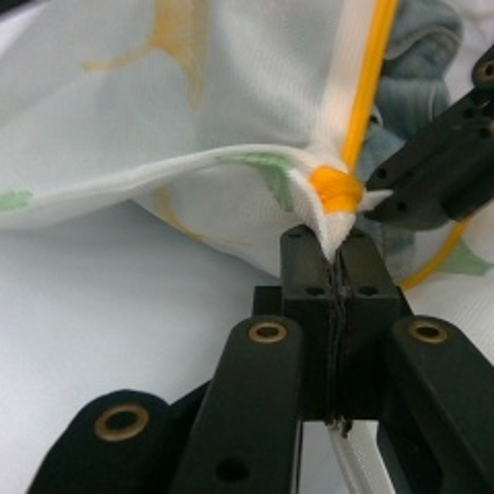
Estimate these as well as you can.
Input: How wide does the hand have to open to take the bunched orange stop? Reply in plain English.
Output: The bunched orange stop: about 0.5 inches.
